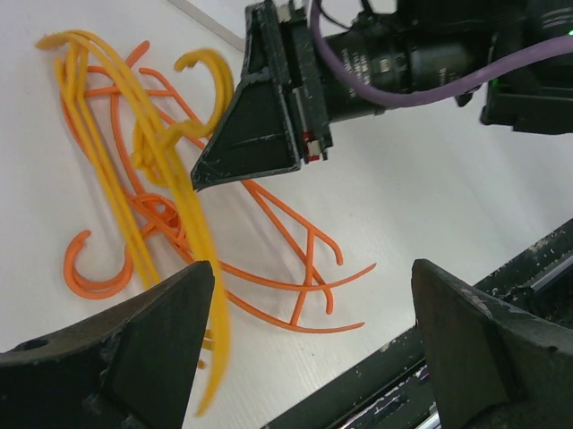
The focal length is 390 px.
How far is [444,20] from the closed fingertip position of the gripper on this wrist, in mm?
154

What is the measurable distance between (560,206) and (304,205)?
43.5cm

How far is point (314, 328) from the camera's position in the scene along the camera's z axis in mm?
414

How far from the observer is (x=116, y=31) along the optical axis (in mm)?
444

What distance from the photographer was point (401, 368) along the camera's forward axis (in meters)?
0.429

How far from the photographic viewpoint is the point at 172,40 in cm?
46.1

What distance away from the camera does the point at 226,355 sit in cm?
37.4

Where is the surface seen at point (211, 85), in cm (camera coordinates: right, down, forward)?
(-8.7, -15.1, 46.0)

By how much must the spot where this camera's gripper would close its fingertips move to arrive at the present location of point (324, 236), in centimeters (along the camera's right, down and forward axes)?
(3.4, 0.6, 28.7)

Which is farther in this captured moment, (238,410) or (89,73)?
(89,73)

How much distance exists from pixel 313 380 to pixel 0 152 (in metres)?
0.373

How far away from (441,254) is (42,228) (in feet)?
1.451

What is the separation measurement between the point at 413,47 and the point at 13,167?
0.365 metres

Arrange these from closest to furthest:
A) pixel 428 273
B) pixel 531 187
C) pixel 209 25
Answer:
pixel 428 273 < pixel 209 25 < pixel 531 187

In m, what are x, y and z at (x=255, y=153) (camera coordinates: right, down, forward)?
(-0.020, -0.040, 0.255)

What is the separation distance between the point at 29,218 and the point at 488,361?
400mm

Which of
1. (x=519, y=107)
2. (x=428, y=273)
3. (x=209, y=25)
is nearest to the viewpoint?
(x=428, y=273)

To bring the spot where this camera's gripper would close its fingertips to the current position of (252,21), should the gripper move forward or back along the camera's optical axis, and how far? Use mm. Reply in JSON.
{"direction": "forward", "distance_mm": 76}

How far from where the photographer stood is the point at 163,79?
1.436 ft

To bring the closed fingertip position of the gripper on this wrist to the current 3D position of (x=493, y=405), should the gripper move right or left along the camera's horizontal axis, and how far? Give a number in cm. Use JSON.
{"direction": "right", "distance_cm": 3.3}

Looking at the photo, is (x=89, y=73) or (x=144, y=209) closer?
(x=144, y=209)

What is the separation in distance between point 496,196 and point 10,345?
593 mm

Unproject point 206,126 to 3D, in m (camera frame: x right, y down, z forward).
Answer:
(-0.058, -0.064, 0.287)

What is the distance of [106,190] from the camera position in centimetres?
38.6

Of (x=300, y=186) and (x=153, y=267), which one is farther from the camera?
(x=300, y=186)

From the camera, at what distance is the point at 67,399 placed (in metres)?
0.065

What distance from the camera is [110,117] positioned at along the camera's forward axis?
1.356ft
